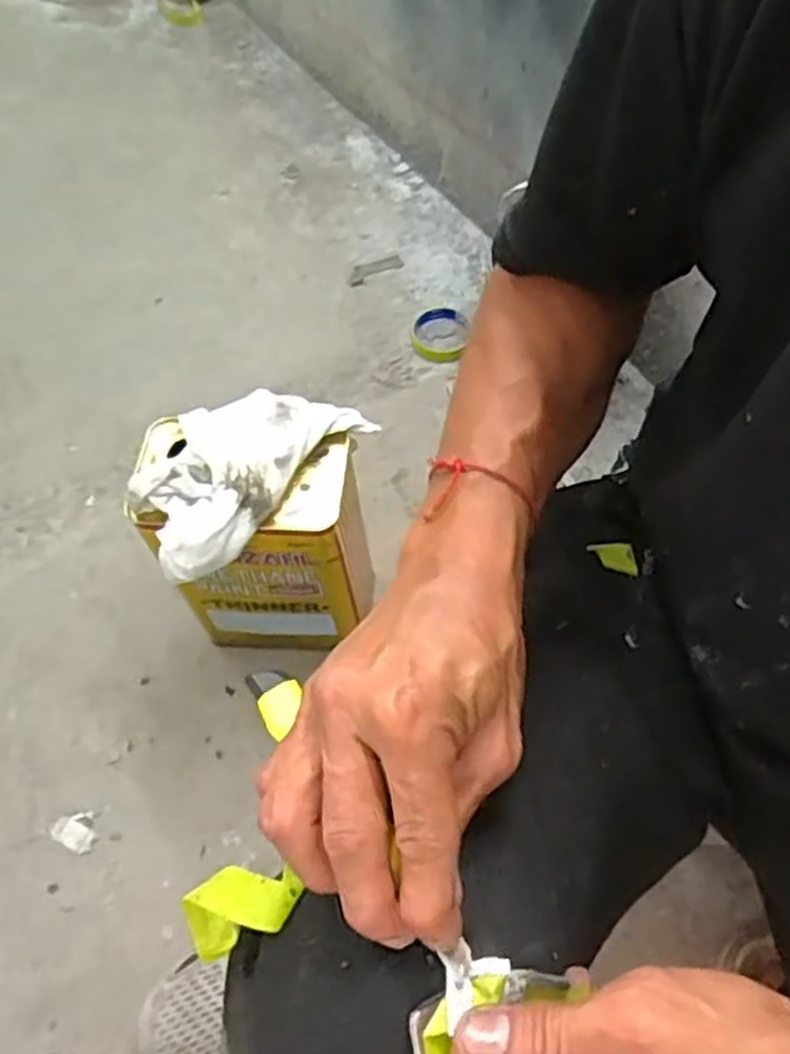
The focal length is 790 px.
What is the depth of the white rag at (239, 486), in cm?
63.2
